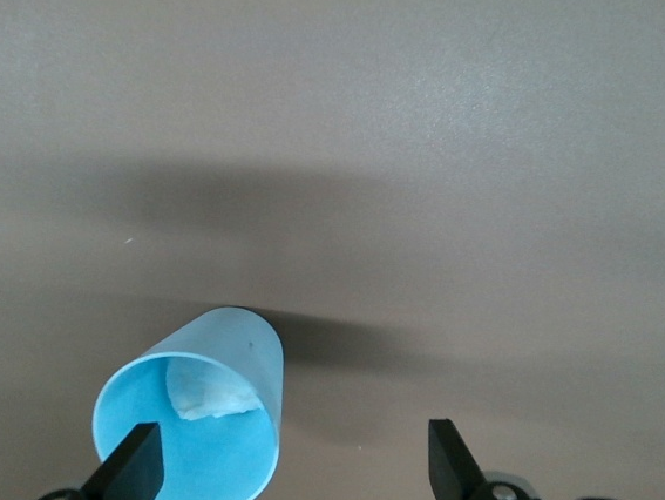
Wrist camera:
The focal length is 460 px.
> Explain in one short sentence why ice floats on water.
Ice floats because it is less dense than liquid water.
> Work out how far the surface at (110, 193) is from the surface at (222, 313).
My estimate is 89 millimetres.
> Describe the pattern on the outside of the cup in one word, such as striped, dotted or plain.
Plain
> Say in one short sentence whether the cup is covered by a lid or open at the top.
The cup is open at the top, with no lid.
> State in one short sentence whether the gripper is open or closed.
The gripper is open.
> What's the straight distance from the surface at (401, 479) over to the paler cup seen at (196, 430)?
129 millimetres
